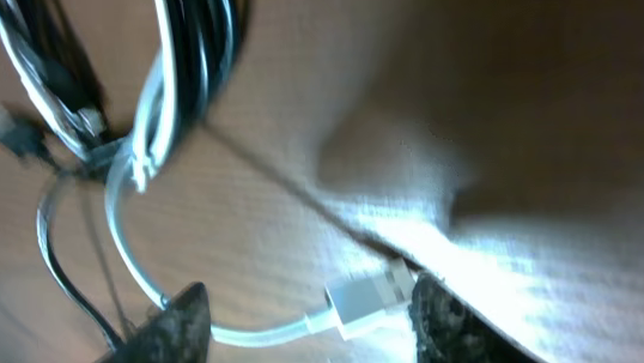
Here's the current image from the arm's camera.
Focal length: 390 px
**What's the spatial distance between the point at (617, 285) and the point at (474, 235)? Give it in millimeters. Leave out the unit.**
34

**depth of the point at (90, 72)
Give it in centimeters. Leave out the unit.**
14.8

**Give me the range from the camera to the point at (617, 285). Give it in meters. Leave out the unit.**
0.098

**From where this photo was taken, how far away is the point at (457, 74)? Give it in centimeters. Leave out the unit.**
9.7

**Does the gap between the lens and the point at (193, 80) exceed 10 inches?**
no

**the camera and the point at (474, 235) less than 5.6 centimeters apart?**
no

